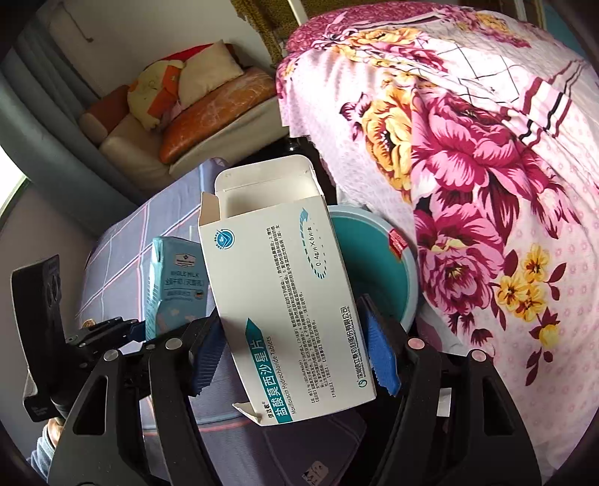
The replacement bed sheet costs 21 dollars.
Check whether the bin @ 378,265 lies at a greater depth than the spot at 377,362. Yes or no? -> Yes
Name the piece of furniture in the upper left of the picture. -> It is a sofa with cushions on it.
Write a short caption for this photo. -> Gripper holding an open carton beside a bed
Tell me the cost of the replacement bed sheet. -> The replacement bed sheet costs 21 dollars.
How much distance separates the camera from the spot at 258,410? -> About 8.8 cm
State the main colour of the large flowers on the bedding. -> Pink
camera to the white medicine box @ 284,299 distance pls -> About 9.7 cm
